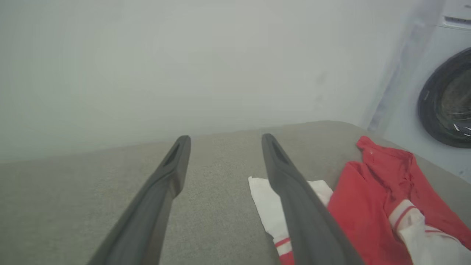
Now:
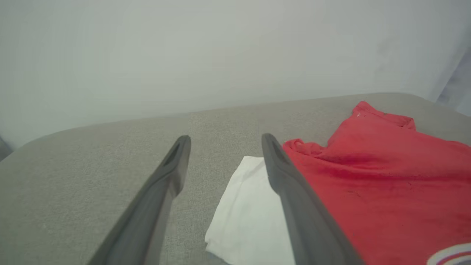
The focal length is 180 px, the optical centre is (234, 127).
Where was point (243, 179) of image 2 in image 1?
hidden
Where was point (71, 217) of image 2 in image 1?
out of view
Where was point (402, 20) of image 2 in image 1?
[335, 57]
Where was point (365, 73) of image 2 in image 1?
[306, 102]
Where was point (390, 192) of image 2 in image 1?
hidden
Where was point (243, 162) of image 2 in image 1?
hidden
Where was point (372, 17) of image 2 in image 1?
[310, 53]
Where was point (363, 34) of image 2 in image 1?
[302, 67]
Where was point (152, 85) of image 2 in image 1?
[75, 113]
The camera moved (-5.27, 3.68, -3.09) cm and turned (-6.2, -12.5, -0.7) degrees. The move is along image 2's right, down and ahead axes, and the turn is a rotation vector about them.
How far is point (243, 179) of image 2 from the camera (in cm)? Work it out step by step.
Match in image 1: hidden, so can't triangulate
Estimated depth ~ 24.9 cm
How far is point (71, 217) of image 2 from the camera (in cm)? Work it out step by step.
Match in image 1: out of view, so can't triangulate
Estimated depth ~ 20.7 cm
